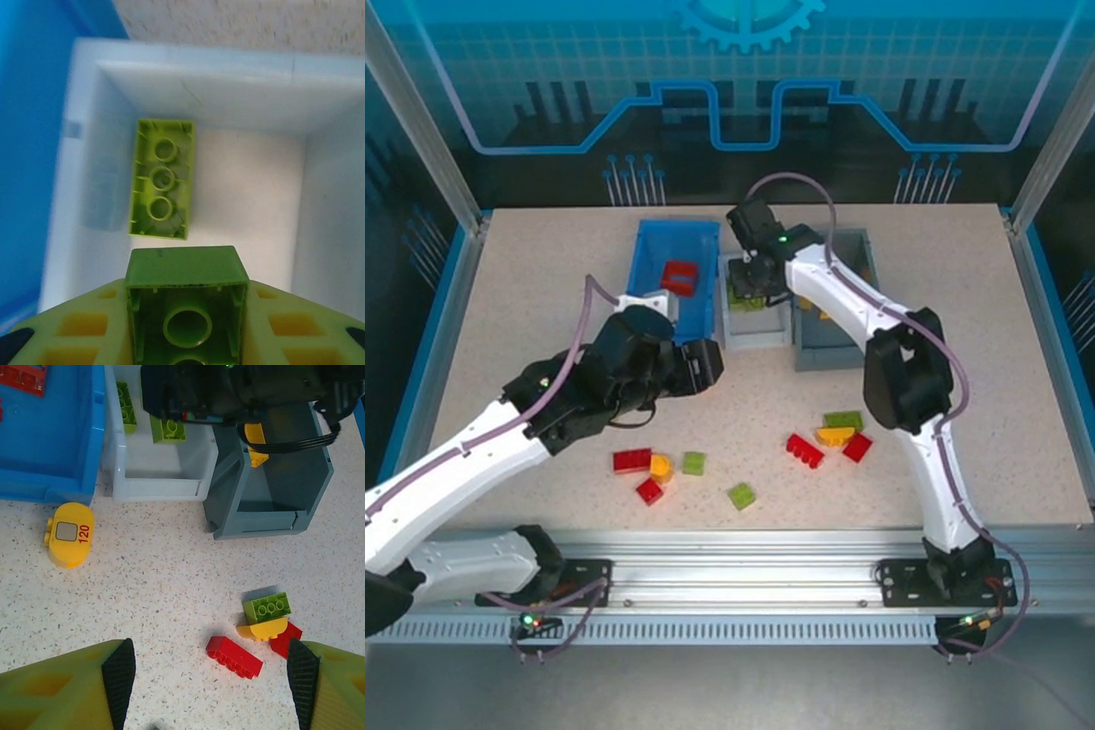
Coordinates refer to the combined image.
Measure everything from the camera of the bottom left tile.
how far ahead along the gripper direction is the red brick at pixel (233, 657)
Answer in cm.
Roughly 18.1 cm.
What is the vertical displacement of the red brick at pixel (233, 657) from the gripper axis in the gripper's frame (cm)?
Just 19.8 cm down.
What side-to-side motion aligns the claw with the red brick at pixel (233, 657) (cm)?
Should be 2.6 cm right.
